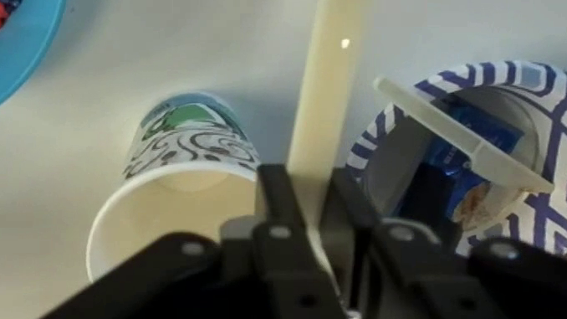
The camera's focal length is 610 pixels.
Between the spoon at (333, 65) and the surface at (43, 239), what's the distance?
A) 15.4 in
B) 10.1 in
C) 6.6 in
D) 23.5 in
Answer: B)
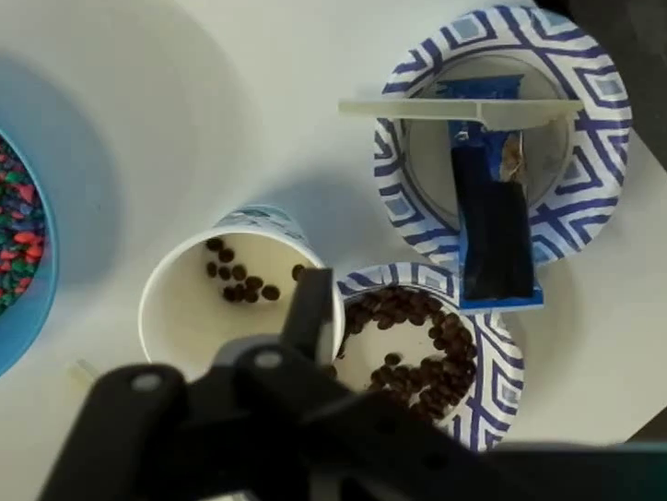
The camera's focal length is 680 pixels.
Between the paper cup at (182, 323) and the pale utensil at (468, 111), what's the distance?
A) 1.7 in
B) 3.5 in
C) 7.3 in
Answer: C)
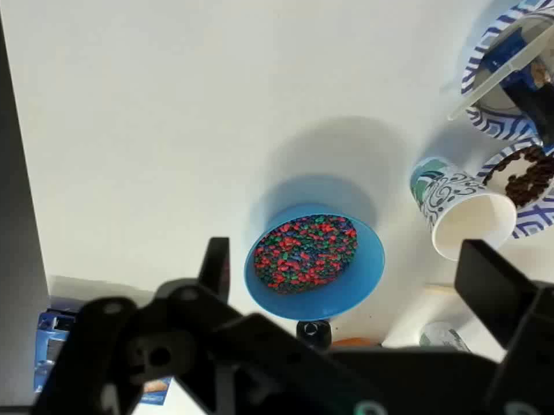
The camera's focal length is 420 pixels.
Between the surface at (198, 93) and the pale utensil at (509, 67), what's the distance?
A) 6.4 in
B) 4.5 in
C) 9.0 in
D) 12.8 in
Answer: D)
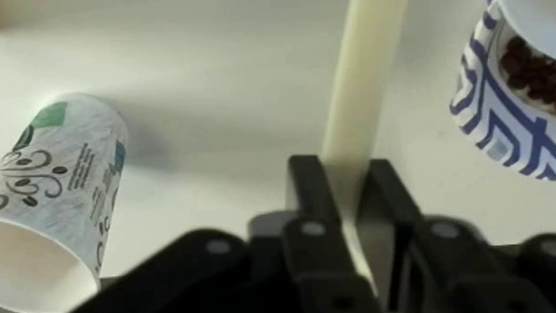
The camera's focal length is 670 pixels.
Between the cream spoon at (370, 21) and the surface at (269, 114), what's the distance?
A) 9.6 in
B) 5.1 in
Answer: A)
